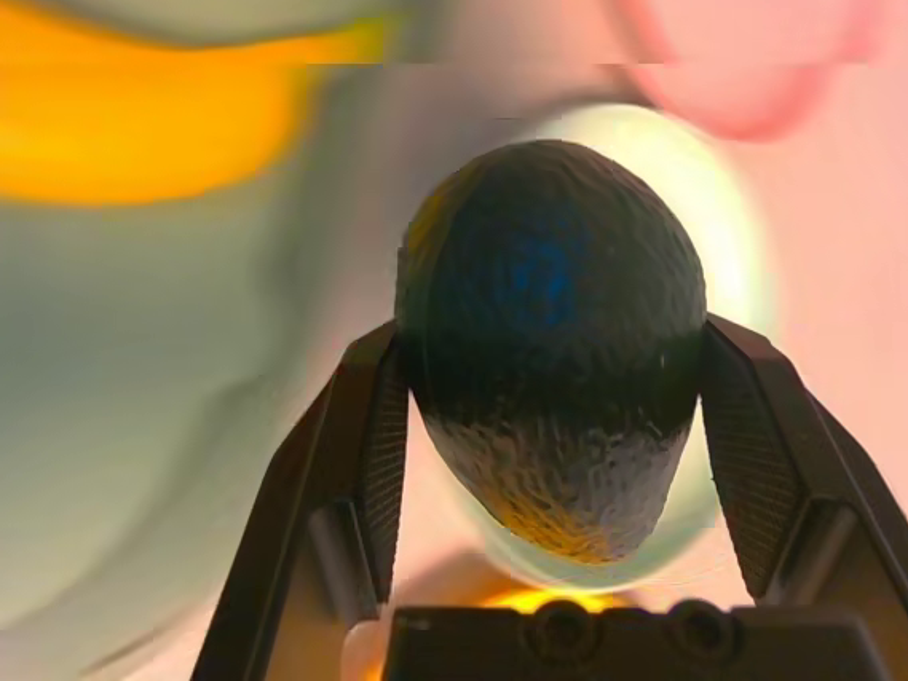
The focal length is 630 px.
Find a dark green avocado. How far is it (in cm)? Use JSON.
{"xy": [551, 286], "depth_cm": 9.5}
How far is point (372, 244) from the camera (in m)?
0.208
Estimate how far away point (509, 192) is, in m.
0.102
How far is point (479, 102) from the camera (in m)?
0.225
